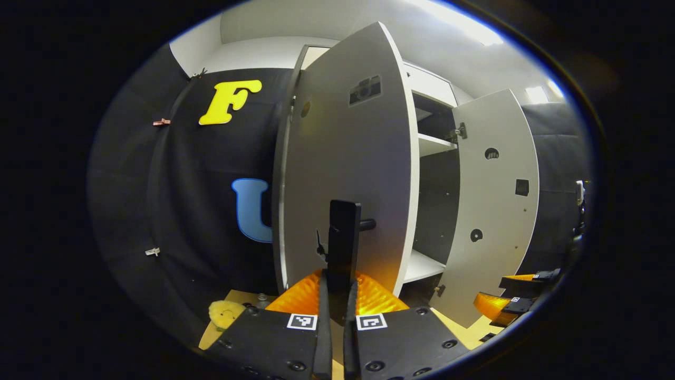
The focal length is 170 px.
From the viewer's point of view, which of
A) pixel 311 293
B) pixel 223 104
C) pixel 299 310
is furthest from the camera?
pixel 223 104

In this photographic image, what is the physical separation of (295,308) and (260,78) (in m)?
0.73

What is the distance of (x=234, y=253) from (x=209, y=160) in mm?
365

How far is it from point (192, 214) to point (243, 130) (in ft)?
1.23

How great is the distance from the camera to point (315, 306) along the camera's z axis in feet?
0.25

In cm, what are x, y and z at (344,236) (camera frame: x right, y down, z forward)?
(0.5, 3.1, 10.3)

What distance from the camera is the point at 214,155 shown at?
0.44 metres

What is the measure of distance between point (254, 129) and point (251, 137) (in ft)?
0.11

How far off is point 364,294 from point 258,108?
0.61 meters

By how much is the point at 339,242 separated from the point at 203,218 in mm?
561

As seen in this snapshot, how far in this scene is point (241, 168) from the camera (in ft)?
1.51

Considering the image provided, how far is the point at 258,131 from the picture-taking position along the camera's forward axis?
46.7 cm

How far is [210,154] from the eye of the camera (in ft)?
1.42

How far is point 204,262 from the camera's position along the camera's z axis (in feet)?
1.41

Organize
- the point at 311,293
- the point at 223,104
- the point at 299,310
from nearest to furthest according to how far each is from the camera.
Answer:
1. the point at 299,310
2. the point at 311,293
3. the point at 223,104

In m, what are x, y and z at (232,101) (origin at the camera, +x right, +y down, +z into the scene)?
(-0.375, -0.376, 0.436)

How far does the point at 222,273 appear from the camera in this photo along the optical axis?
1.472 feet

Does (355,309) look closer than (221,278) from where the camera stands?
Yes

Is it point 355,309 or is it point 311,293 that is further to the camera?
point 311,293

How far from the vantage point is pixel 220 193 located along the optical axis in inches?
17.60

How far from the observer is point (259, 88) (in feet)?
1.48

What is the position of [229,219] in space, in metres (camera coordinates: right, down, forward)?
(-0.343, 0.098, 0.456)

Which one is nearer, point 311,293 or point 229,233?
point 311,293
